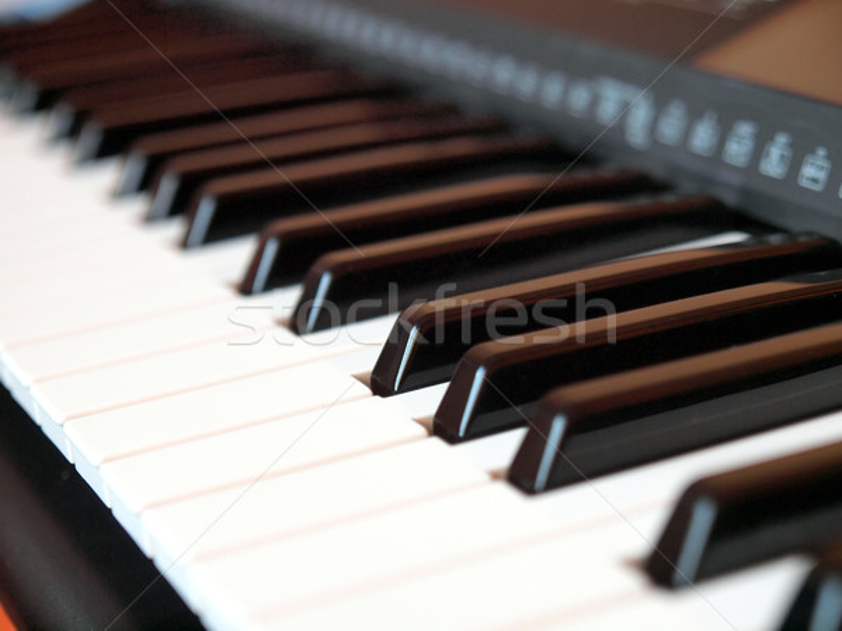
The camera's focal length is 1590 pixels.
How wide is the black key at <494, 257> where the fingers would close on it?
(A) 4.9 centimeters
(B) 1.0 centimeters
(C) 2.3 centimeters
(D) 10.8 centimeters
B
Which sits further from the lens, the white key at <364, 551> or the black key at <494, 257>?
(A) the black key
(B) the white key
A
